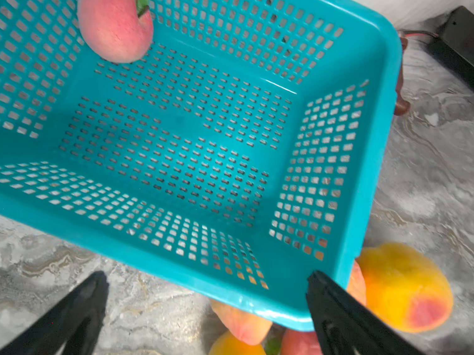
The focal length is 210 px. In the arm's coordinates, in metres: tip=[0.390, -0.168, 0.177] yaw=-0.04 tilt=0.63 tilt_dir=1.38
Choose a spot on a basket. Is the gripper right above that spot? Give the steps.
Basket: pixel (198, 161)
Spot straight below the gripper: (196, 240)
Offset right in the image ≈ 0.004 m
Offset up in the image ≈ 0.080 m
Image right, in the arm's axes = (cos(yaw), sin(yaw)) = (cos(-0.04), sin(-0.04)) = (0.999, -0.040)
Image up, in the arm's axes = (-sin(yaw), cos(yaw)) = (0.040, 0.999)
Move = offset right × image right + offset up × image up = 0.004 × (0.999, -0.040) + 0.080 × (0.040, 0.999) = (0.007, 0.080) m
New position = tip + move = (0.390, -0.168) + (0.007, 0.080) = (0.397, -0.088) m
Distance to move = √(0.007² + 0.080²) = 0.080 m
Lined up (within 0.02 m)? 0.080 ≥ 0.02, so no
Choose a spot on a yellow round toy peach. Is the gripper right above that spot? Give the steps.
Yellow round toy peach: pixel (408, 291)
Spot straight below the gripper: (196, 240)
Offset right in the image ≈ 0.206 m
Offset up in the image ≈ -0.048 m
Image right, in the arm's axes = (cos(yaw), sin(yaw)) = (cos(-0.04), sin(-0.04)) = (0.999, -0.040)
Image up, in the arm's axes = (-sin(yaw), cos(yaw)) = (0.040, 0.999)
Move = offset right × image right + offset up × image up = 0.206 × (0.999, -0.040) + (-0.048) × (0.040, 0.999) = (0.204, -0.056) m
New position = tip + move = (0.390, -0.168) + (0.204, -0.056) = (0.594, -0.224) m
Distance to move = √(0.204² + (-0.056)²) = 0.212 m
Lined up (within 0.02 m)? 0.212 ≥ 0.02, so no
